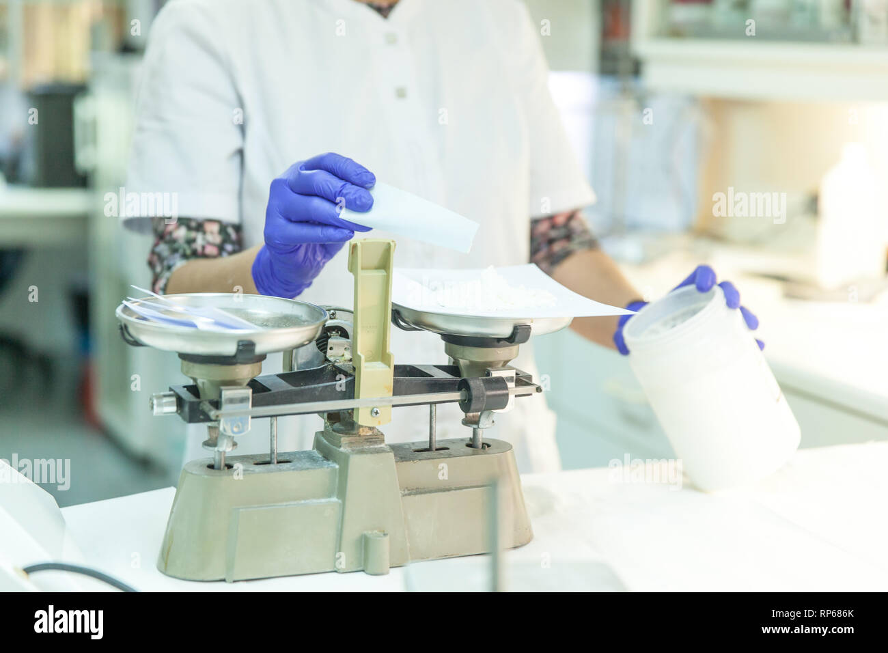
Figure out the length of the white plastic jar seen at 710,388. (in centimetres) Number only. 16.9
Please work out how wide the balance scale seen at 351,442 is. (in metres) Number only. 0.283
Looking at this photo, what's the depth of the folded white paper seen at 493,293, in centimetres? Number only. 114.1
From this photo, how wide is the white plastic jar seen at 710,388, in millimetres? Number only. 101
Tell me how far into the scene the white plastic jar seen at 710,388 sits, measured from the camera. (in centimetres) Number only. 119.6
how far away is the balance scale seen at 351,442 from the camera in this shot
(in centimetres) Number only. 110.3
